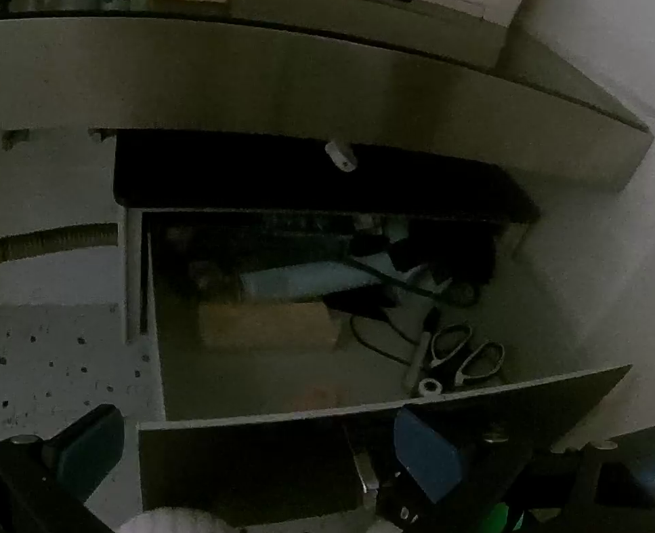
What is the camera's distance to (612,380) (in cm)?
42.1

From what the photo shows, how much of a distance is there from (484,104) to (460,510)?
31.4 centimetres

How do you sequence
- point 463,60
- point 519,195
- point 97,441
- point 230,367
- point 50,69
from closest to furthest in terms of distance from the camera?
point 97,441, point 50,69, point 463,60, point 230,367, point 519,195

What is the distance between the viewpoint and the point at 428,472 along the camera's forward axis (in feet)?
0.360

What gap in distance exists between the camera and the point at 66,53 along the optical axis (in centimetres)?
22.5

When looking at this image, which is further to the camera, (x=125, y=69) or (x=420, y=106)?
(x=420, y=106)

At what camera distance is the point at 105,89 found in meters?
0.248

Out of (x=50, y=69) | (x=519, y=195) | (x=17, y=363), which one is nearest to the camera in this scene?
(x=50, y=69)

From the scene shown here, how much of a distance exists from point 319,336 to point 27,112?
1.105ft

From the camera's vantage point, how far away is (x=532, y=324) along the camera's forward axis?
530mm

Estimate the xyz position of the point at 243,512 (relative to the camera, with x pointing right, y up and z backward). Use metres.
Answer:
(-0.061, -0.190, -0.355)

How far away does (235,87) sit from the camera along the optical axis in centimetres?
27.5

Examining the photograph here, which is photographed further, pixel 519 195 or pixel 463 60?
pixel 519 195

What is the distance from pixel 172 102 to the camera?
0.268m

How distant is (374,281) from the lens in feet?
1.824

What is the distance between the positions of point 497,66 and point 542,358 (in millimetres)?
324

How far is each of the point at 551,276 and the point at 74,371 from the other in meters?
0.836

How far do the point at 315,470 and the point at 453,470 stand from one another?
261mm

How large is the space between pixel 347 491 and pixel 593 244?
362 mm

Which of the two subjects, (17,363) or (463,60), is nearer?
(463,60)

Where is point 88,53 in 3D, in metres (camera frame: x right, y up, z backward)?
(-0.123, 0.116, -0.230)

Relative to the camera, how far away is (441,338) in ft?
1.812

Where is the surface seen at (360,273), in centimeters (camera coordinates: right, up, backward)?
(3.6, -0.8, -55.0)
